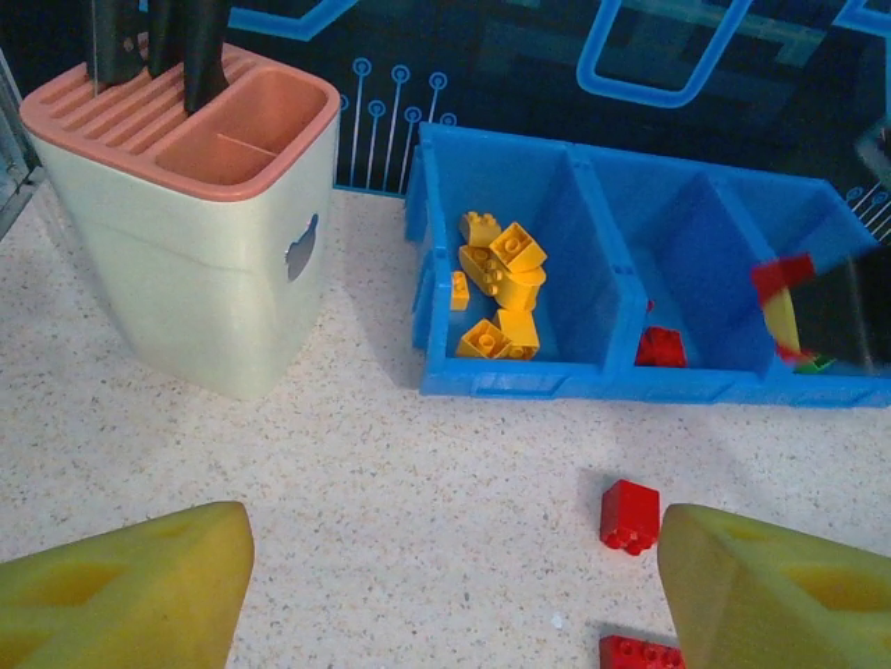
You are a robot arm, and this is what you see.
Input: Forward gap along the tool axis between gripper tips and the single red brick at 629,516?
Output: Roughly 22 centimeters.
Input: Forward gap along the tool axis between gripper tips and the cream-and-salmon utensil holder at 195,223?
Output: Roughly 20 centimeters.
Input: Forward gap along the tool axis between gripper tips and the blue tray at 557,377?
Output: Roughly 29 centimeters.
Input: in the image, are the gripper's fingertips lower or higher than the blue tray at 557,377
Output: Lower.
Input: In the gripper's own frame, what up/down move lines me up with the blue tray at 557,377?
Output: Down: 15 centimeters.
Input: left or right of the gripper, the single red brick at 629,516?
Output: Right.
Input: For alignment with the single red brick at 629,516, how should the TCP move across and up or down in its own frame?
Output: Right: 13 centimeters, down: 22 centimeters.
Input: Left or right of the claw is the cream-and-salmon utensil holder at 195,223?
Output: Left.
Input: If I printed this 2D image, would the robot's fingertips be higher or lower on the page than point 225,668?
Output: Higher.
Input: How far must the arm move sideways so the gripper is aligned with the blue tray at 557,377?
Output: Right: 8 centimeters.
